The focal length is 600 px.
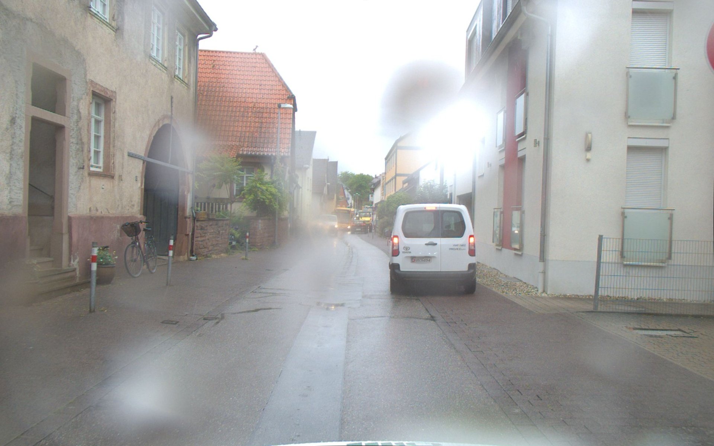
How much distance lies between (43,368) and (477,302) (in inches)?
293

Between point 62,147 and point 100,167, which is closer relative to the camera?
point 62,147

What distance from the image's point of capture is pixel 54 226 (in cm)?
1039

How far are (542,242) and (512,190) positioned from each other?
351cm

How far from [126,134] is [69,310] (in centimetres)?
582

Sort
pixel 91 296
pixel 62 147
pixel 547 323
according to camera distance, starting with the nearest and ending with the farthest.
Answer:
pixel 547 323
pixel 91 296
pixel 62 147

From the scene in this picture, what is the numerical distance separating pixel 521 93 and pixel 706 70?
447 centimetres

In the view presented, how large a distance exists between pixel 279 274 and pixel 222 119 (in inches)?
658

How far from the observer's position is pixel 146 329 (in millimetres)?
7595

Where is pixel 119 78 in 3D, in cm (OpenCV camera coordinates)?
(-523, -288, 1291)

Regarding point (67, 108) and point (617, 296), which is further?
point (617, 296)

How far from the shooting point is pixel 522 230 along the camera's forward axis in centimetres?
1505

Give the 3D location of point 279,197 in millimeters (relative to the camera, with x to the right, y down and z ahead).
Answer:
(-3873, -980, 27905)

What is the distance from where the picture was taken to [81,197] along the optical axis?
11.2 metres

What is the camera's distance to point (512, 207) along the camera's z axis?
1688cm

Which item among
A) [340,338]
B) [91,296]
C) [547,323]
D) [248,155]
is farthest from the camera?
[248,155]

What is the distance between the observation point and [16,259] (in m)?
8.90

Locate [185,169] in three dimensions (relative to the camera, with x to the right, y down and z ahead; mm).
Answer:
(-5331, -1437, 18062)

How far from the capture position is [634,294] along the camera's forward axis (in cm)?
1285

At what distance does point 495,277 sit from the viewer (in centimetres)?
1636

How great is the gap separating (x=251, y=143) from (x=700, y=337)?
2422 cm

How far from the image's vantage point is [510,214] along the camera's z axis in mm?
17182

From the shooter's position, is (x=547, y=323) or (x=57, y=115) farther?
(x=57, y=115)
